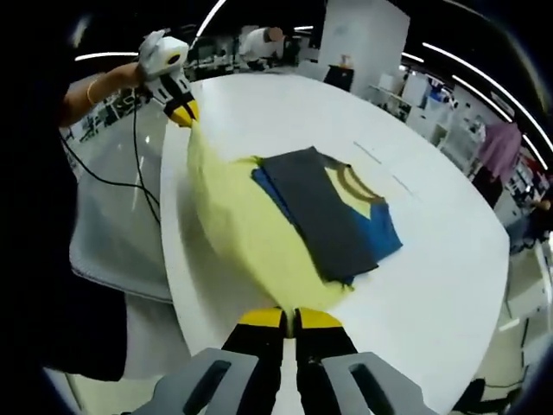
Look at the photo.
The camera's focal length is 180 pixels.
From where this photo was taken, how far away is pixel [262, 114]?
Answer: Relative to the camera, pixel [262, 114] sits at a depth of 0.591 m.
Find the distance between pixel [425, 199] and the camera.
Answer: Pixel [425, 199] lies at roughly 0.399 m from the camera.
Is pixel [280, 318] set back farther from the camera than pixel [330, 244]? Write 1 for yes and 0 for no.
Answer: 0
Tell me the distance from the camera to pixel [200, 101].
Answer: The photo places pixel [200, 101] at a depth of 0.715 m.
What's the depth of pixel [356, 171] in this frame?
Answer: Seen from the camera, pixel [356, 171] lies at a depth of 0.424 m.
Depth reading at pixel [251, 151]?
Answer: Looking through the camera, pixel [251, 151] is about 0.431 m away.
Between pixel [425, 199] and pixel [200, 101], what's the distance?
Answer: From pixel [425, 199] to pixel [200, 101] it is 1.048 m.
